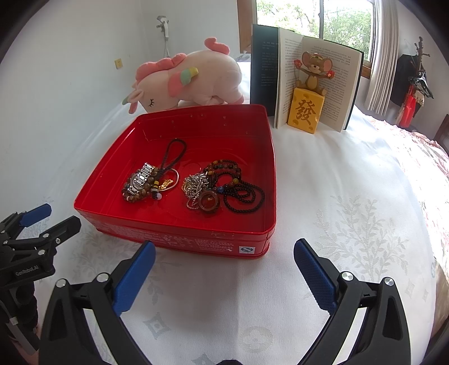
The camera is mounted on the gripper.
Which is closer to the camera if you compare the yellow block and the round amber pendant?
the round amber pendant

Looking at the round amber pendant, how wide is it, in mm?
~29 mm

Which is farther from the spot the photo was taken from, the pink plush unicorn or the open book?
the pink plush unicorn

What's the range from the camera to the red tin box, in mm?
~154 mm

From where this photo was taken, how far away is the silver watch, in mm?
~244 mm

